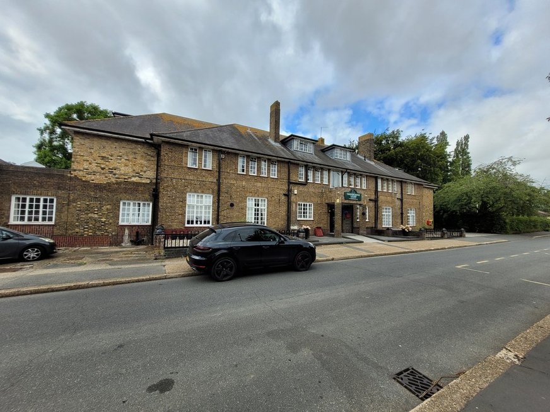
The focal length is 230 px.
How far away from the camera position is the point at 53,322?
160 inches

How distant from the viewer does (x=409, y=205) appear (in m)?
25.3

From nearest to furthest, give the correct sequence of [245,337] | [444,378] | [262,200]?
[444,378] < [245,337] < [262,200]

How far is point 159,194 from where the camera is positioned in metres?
13.8

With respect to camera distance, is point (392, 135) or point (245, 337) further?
point (392, 135)

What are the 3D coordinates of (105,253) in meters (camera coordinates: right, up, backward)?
(-7.60, -2.13, -10.41)

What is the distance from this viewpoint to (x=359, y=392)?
2.52 m

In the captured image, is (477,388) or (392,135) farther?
(392,135)

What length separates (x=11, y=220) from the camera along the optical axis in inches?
460

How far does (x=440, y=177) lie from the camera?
127ft

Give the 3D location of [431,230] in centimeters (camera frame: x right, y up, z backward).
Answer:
(1368, -213, -2041)

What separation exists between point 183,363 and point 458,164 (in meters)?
57.8

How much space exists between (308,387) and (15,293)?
7088 millimetres

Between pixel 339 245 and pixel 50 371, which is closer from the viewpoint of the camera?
pixel 50 371

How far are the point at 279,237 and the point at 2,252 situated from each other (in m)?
9.71

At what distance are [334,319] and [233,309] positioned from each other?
77.6 inches

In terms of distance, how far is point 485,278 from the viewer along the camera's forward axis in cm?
733

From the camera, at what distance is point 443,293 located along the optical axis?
577cm

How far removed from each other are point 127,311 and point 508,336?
6.75m

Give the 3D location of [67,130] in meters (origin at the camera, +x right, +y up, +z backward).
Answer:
(-11.55, 4.24, -12.98)

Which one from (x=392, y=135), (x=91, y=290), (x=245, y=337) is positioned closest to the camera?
(x=245, y=337)

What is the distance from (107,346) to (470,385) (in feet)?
15.3

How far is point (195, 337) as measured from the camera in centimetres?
359
